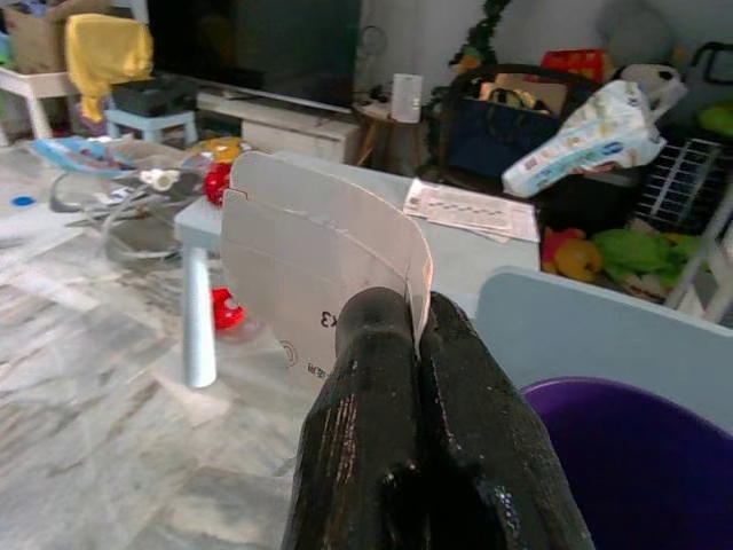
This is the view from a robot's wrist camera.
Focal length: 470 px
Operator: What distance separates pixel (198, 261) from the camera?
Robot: Roughly 38.9in from the viewpoint.
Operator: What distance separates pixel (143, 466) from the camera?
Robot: Roughly 39.1in from the viewpoint.
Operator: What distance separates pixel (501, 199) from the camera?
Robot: Roughly 48.6in from the viewpoint.
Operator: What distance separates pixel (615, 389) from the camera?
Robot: Roughly 18.9in from the viewpoint.
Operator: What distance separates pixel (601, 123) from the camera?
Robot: Roughly 52.5in from the viewpoint.
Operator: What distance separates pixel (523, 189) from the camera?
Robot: Roughly 56.9in from the viewpoint.
